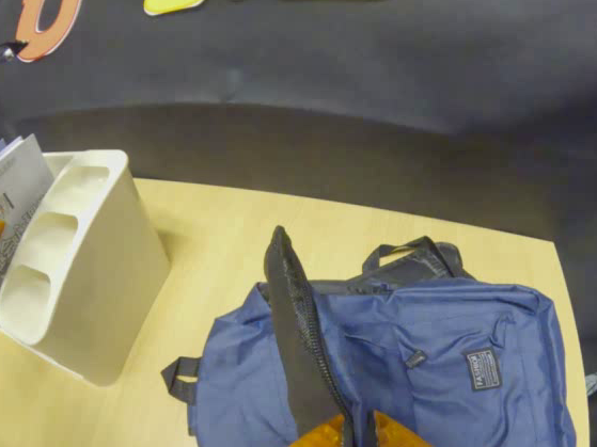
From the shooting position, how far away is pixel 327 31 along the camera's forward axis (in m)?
0.37

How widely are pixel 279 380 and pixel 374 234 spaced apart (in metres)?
0.30

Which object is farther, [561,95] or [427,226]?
[427,226]

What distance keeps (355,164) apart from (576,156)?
312 millimetres

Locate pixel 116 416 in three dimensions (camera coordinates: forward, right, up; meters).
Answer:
(0.319, -0.233, -0.238)

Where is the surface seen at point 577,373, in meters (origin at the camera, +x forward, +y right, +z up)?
(0.311, 0.361, -0.205)

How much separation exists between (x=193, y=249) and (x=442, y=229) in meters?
0.39

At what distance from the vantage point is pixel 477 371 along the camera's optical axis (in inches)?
10.51

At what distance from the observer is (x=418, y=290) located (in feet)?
1.14

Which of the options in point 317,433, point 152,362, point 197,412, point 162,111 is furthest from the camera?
point 162,111

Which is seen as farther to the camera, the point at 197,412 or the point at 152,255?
the point at 152,255

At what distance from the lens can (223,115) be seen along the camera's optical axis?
1.651 feet

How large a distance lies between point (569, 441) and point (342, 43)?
0.55m

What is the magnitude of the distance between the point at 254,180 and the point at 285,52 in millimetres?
262

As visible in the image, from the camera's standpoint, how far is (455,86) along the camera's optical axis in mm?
361

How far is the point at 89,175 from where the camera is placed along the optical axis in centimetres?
37.9

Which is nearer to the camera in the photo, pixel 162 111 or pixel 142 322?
pixel 142 322

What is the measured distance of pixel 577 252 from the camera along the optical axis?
1.487 ft

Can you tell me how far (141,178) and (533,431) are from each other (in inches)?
31.29

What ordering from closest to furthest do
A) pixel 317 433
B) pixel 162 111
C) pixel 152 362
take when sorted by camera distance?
pixel 317 433 → pixel 152 362 → pixel 162 111

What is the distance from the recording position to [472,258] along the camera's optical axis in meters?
0.48

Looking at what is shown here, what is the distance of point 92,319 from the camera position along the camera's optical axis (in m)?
0.32

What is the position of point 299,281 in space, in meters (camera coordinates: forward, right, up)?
(0.162, 0.000, -0.030)
